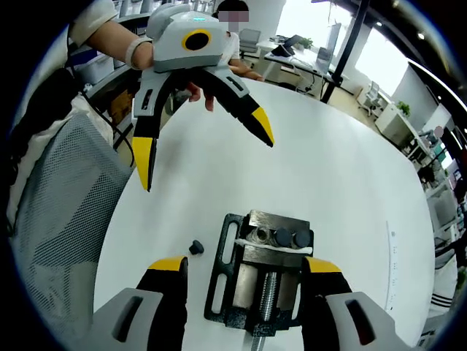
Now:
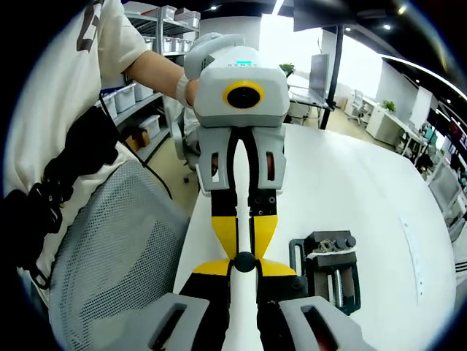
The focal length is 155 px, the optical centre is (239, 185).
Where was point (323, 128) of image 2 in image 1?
[324, 101]
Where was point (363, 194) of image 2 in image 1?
[349, 181]
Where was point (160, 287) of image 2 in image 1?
[98, 239]
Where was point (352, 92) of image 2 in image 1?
[369, 83]
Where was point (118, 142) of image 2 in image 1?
[76, 98]
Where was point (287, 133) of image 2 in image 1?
[275, 95]
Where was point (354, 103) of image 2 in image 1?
[368, 94]
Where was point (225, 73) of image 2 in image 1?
moved
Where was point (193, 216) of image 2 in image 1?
[135, 170]
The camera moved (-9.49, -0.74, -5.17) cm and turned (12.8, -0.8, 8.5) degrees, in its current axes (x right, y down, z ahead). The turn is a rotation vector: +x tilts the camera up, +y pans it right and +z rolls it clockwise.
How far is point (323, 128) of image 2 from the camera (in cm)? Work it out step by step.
Same point in image 1: (324, 101)
Lens distortion: too large to triangulate
Depth ≈ 74.7 cm
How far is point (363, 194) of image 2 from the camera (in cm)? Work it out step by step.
Same point in image 1: (349, 181)
Lens distortion: too large to triangulate
Depth ≈ 33.3 cm
